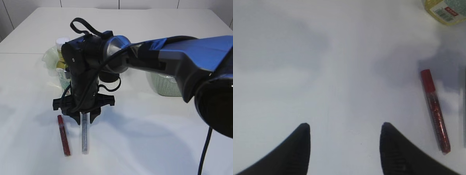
<question>The bottle at pixel [446, 8]: lateral and vertical shift needed to align the TCP (inches)? Count right and up as positive.</question>
<answer>5.2, 2.9</answer>
<question>The bottle at pixel [446, 8]: how far in front of the fingers, along the direction the hand points (inches)?</question>
<answer>6.9</answer>
